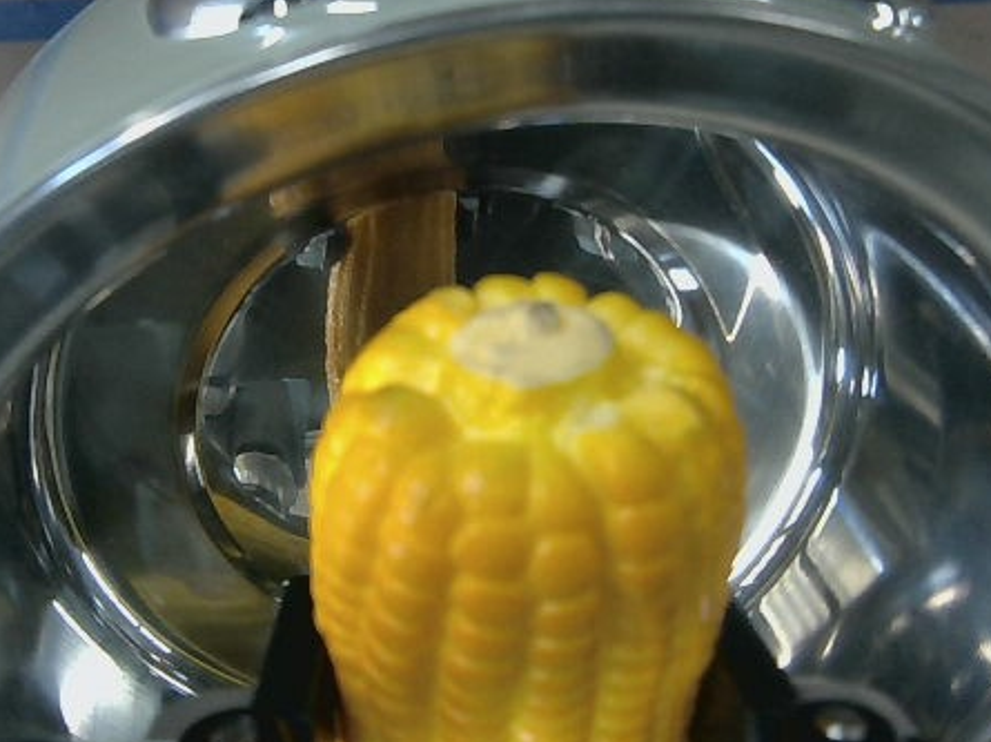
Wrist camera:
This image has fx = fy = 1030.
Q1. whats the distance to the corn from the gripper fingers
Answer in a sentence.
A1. I estimate 57 mm.

